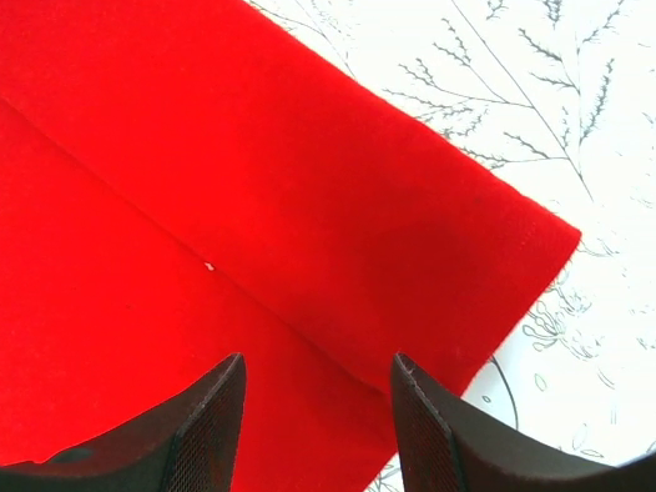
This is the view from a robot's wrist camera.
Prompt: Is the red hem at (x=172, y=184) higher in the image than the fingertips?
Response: yes

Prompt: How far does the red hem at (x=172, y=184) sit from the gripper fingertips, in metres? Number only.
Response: 0.091

